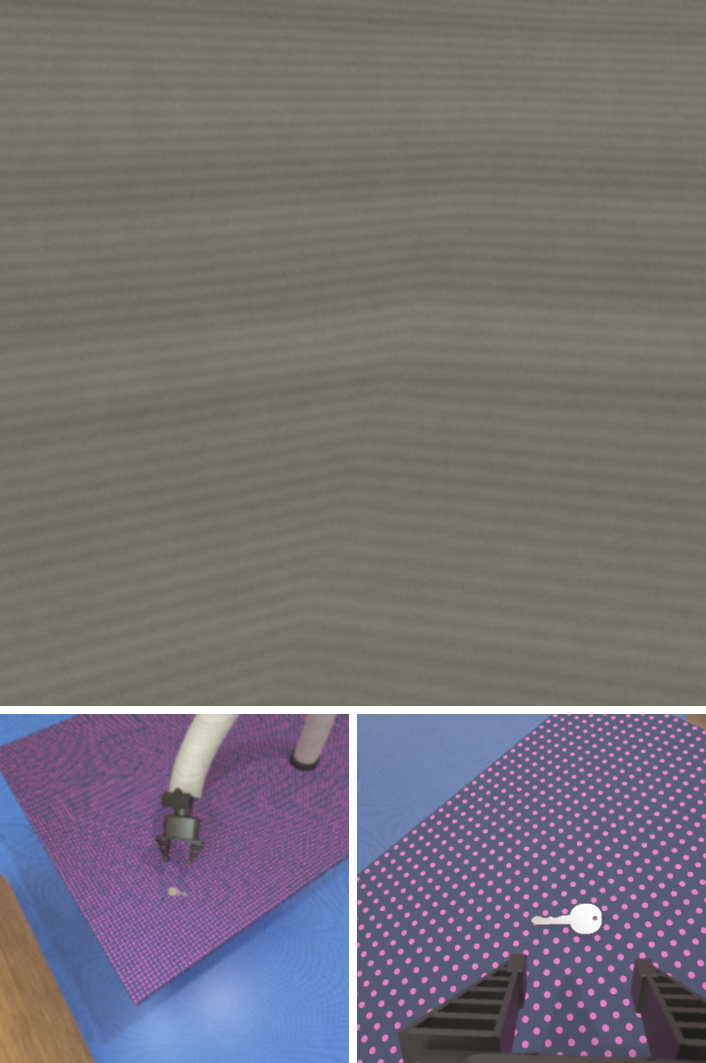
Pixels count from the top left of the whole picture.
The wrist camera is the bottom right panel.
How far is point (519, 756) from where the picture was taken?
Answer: Its depth is about 314 mm.
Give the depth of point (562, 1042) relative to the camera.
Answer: It's 198 mm away.
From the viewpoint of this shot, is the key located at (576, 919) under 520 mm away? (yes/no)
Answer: Yes
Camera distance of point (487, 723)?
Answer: Roughly 1353 mm.
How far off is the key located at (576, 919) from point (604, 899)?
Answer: 26 mm
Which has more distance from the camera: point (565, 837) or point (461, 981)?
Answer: Point (565, 837) is further away.
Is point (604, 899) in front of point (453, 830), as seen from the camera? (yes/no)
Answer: Yes
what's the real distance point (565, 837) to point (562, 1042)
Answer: Roughly 152 mm.
